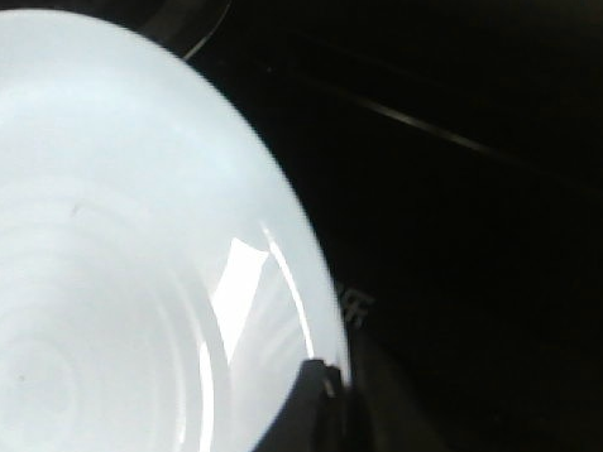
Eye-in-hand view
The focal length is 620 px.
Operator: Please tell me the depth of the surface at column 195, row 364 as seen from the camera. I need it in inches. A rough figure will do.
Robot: About 5 inches from the camera.
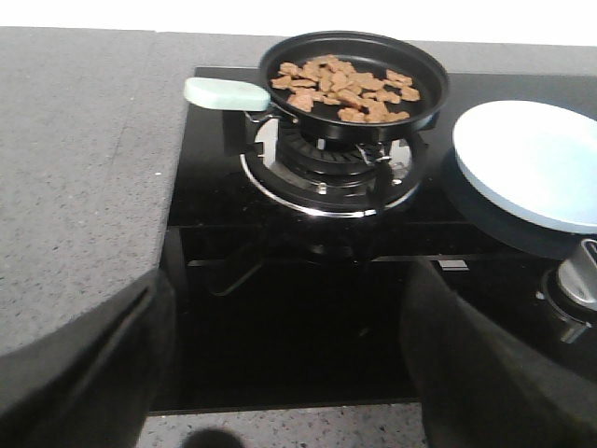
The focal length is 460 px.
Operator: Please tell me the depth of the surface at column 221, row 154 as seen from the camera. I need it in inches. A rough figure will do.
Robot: About 18 inches from the camera.
